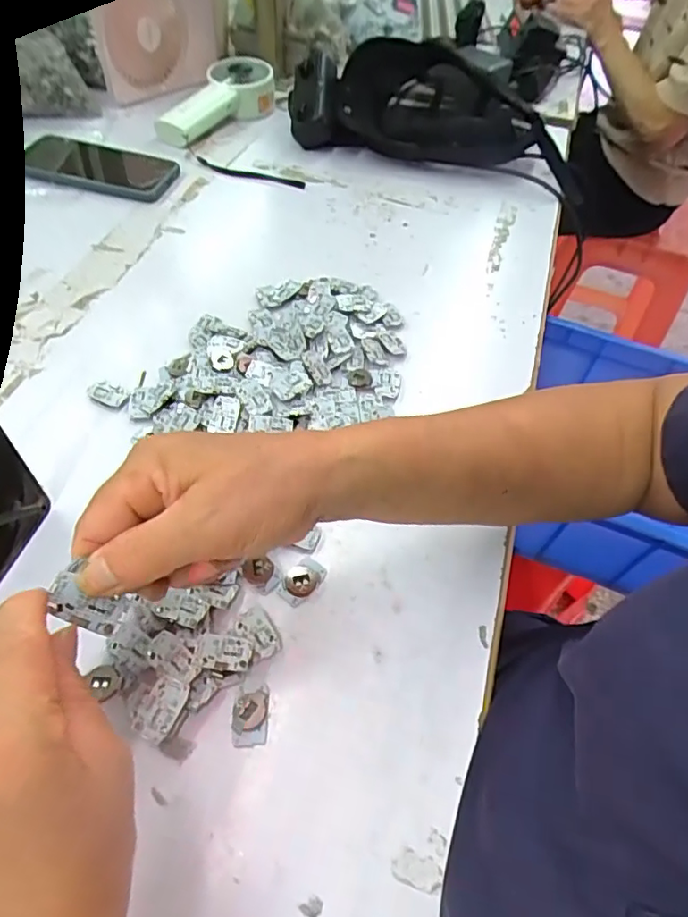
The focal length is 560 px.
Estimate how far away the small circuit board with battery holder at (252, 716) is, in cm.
29.2
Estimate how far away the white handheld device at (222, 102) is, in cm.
64.9
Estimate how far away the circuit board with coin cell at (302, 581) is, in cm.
33.7
